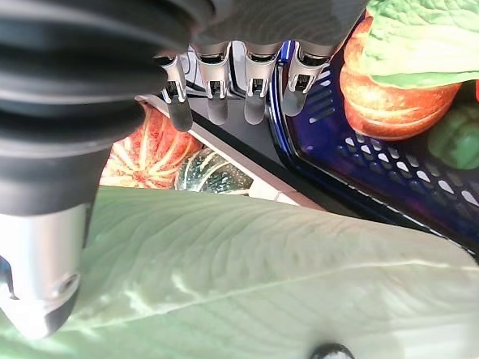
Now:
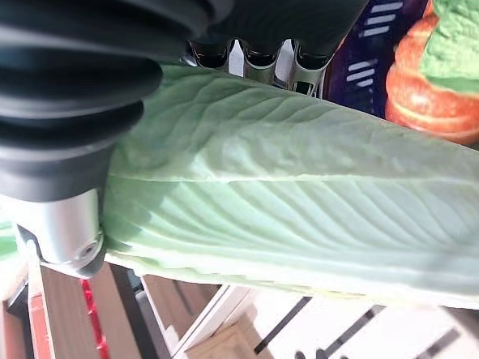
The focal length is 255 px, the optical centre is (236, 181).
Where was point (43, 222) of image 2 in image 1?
on the gripper
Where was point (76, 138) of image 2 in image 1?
on the gripper
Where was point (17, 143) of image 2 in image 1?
on the gripper
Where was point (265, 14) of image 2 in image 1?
on the gripper
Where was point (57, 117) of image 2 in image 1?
on the gripper
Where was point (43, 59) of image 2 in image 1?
on the gripper
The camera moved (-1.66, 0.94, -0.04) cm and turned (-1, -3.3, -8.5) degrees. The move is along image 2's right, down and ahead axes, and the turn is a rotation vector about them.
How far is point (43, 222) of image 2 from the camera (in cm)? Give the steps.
In image 1: it moves with the camera, so can't triangulate
Depth: about 6.8 cm
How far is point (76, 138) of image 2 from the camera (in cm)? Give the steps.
In image 1: it moves with the camera, so can't triangulate
Depth: about 5.5 cm
